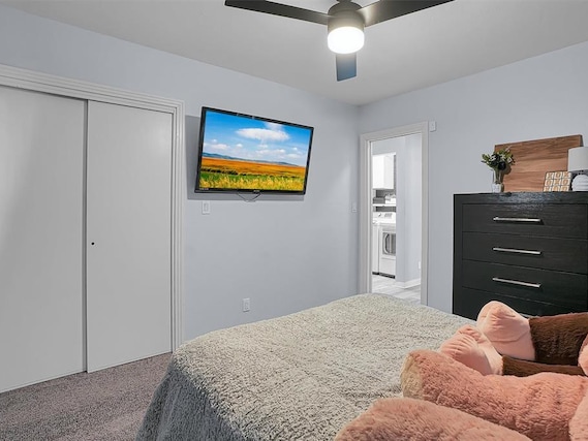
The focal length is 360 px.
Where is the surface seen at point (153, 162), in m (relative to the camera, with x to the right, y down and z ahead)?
(-1.13, -0.47, 2.92)

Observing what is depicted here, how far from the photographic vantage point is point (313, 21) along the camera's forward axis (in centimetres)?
187

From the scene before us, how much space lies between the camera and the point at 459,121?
334 cm

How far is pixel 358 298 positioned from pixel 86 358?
6.80ft

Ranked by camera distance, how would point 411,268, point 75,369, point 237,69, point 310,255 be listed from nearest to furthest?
point 75,369 → point 237,69 → point 310,255 → point 411,268

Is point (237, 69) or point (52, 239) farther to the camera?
point (237, 69)

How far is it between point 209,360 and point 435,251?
9.40ft

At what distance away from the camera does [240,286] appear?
11.2ft

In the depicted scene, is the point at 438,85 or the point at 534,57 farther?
the point at 438,85

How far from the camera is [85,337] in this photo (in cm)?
267

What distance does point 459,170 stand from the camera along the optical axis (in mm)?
3347

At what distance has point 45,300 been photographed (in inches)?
99.3

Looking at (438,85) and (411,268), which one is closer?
(438,85)

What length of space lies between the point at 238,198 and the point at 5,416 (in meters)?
2.17

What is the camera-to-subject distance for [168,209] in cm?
300

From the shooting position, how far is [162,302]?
9.80ft

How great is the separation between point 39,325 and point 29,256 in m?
0.48

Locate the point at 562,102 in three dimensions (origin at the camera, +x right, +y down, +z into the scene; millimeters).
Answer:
(2072, -908, 2689)

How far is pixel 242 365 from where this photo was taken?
1.17 metres

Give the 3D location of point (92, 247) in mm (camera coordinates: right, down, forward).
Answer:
(-1477, 197, 2668)

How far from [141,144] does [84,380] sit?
1.77 m

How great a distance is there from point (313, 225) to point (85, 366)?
2.39m

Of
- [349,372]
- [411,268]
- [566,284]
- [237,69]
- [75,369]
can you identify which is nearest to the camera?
[349,372]
